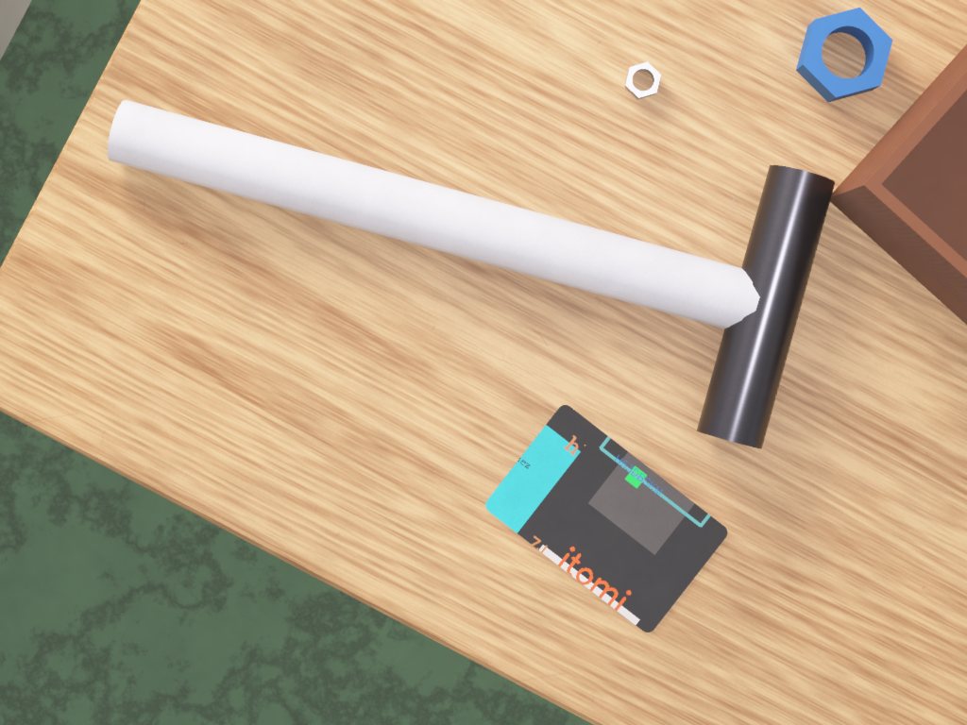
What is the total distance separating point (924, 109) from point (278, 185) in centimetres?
25.0

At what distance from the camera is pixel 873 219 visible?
738mm

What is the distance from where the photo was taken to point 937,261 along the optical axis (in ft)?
2.35

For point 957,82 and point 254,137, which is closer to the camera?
point 957,82

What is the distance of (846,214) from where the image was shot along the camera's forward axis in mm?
771

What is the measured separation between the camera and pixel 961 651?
2.551 ft

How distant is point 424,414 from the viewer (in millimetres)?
776

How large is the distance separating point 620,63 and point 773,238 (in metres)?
0.10

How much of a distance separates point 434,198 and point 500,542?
0.468ft

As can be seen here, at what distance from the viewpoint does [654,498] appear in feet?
2.54

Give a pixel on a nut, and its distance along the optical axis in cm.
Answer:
(865, 36), 76.0 cm

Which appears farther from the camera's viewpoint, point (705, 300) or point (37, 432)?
point (37, 432)

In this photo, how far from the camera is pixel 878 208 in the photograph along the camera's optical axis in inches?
28.10

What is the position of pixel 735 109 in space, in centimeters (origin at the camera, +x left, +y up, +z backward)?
(-10.2, 10.2, -77.3)

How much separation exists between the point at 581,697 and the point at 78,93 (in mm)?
877

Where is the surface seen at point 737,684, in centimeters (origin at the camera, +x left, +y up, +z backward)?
(-10.4, -13.1, -77.8)

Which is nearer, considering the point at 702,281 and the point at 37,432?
the point at 702,281

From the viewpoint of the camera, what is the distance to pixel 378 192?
749mm

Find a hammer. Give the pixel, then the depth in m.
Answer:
[532,243], 0.749 m
